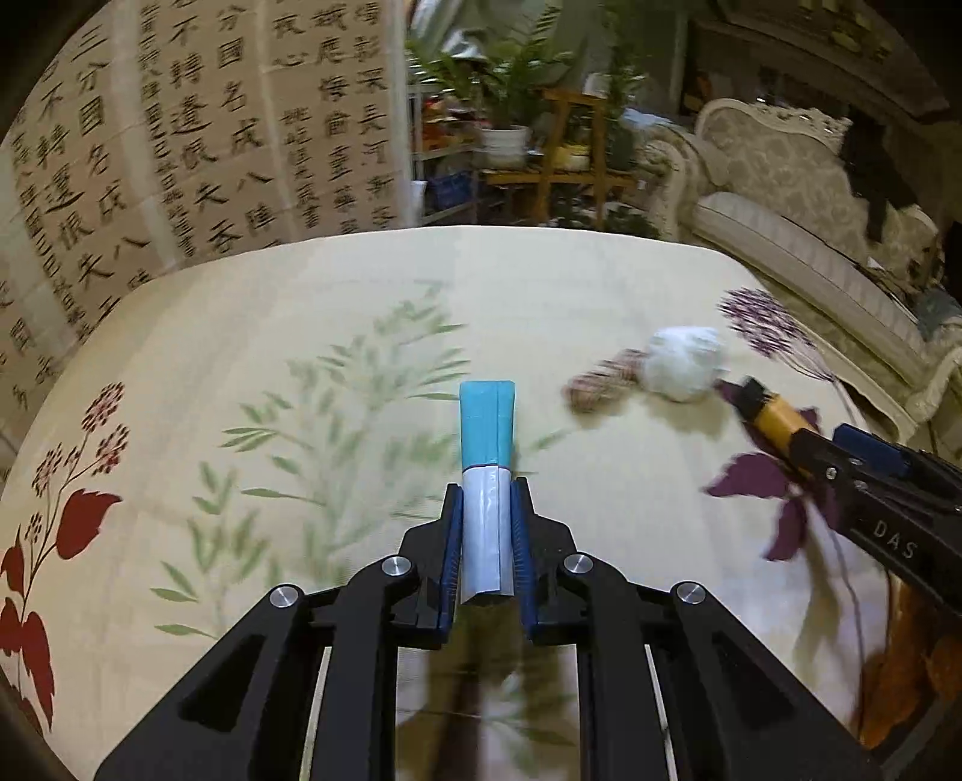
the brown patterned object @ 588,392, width 2.0 centimetres
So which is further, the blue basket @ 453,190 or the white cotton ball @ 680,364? the blue basket
